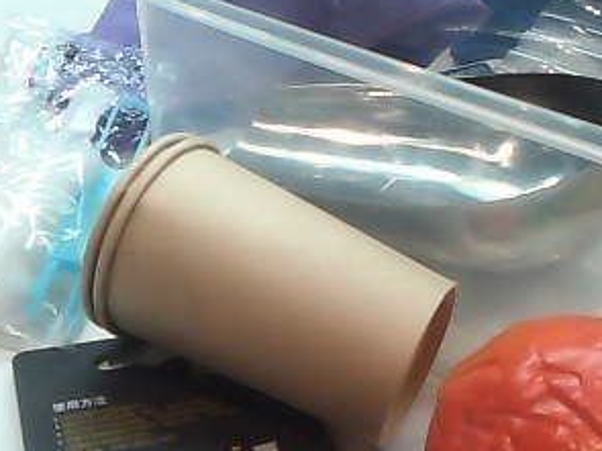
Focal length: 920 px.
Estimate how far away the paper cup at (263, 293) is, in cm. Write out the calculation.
Actual span ≈ 5.7 cm
Edge pixels: (224, 373), (307, 205)
Span in pixels = sqrt((307 - 224)^2 + (373 - 205)^2) = 187 px
Depth = focal length * actual span / span in pixels = 920 * 5.7 / 187 = 28.0 cm
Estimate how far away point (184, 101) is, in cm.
34.6
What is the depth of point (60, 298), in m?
0.322
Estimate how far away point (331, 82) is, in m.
0.289
